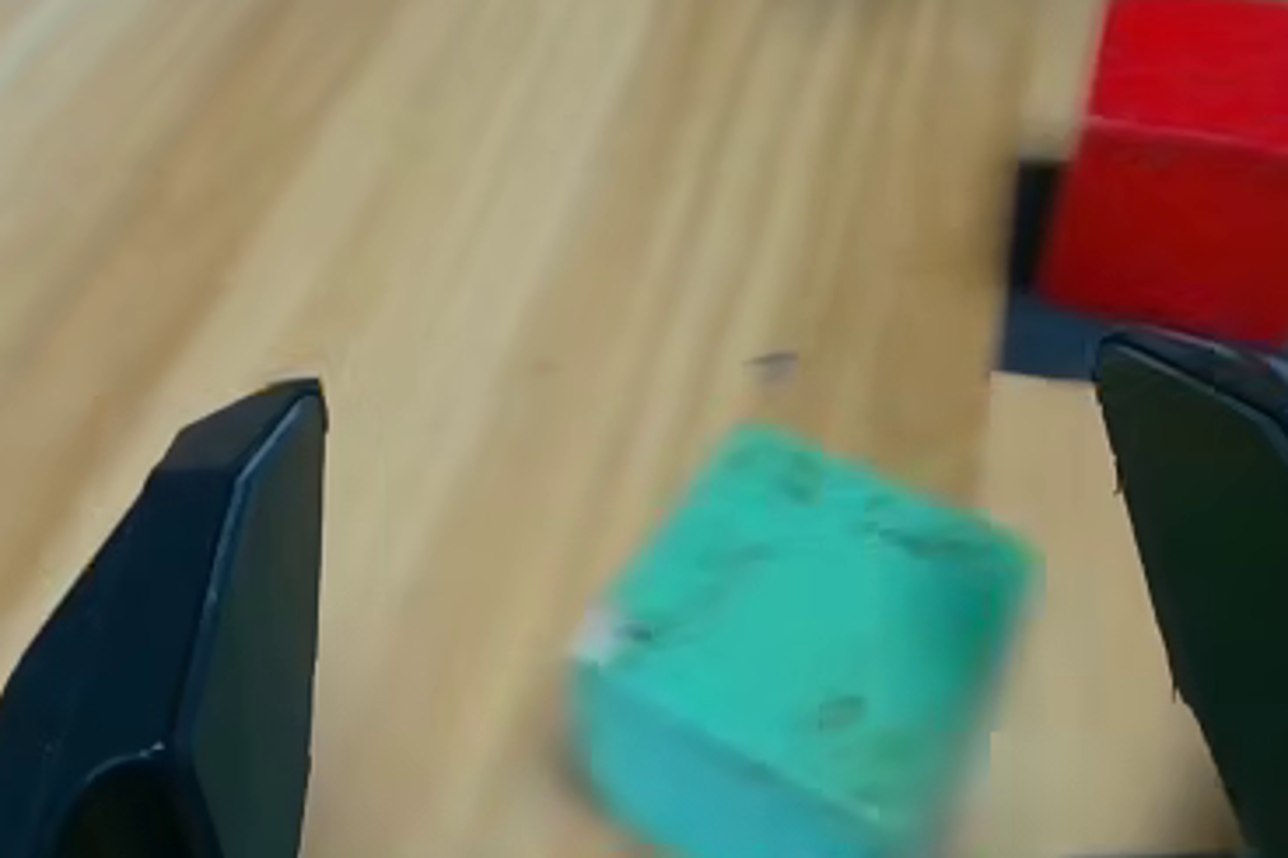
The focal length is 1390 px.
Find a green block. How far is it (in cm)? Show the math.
Pixel: (789, 670)
Endpoints: (606, 598), (968, 747)
Apparent size = √((968 - 606)² + (747 - 598)²) = 391 px
Actual size ≈ 4.1 cm
Depth = focal length × actual size / apparent size = 1390 × 4.1 / 391 = 14.6 cm
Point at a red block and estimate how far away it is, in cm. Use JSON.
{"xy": [1223, 138], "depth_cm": 20.2}
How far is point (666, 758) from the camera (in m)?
0.15
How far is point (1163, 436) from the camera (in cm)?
11.0
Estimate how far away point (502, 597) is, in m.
0.20
